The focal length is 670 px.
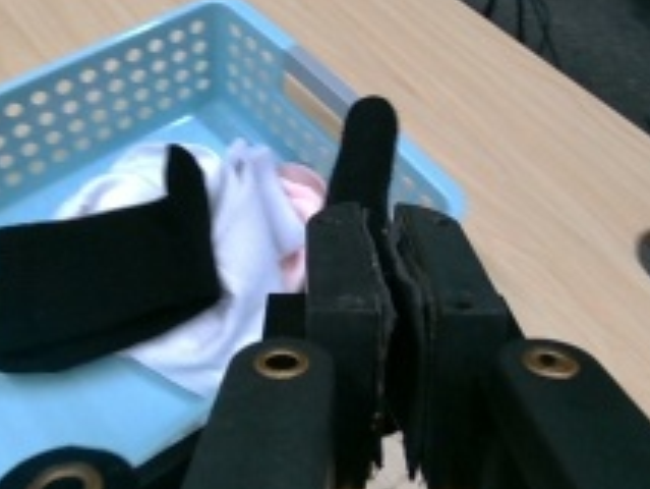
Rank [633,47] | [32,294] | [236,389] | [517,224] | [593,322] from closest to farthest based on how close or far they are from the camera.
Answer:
[236,389] → [32,294] → [593,322] → [517,224] → [633,47]

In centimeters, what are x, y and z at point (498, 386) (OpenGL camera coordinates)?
(1.8, -1.5, -7.1)

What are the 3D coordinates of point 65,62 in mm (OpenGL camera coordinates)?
(-142, 99, -357)

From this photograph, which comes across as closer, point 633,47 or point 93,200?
point 93,200

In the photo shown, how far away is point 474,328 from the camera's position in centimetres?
7.7

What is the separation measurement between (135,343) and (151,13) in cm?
29.1

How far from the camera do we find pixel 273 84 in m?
0.40

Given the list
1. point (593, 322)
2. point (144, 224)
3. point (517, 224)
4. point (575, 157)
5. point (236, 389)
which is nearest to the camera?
point (236, 389)

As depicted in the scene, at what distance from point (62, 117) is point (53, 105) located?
0.01 meters

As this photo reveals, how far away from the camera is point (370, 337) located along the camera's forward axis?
7.9 centimetres

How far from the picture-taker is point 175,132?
0.44 metres

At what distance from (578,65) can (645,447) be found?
1.58 meters

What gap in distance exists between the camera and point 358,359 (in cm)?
7.9

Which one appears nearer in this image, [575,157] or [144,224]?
[144,224]

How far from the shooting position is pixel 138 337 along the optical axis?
33.8 cm

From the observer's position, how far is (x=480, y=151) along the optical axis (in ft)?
1.52

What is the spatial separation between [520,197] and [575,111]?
10.3 cm

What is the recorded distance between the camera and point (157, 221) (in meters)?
0.36

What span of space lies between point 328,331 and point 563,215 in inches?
15.55

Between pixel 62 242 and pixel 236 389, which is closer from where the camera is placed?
pixel 236 389

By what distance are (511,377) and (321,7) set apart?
0.51 metres

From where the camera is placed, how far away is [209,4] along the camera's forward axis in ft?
1.30

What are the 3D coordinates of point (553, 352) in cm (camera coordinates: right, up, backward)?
(2.5, -1.2, -7.4)
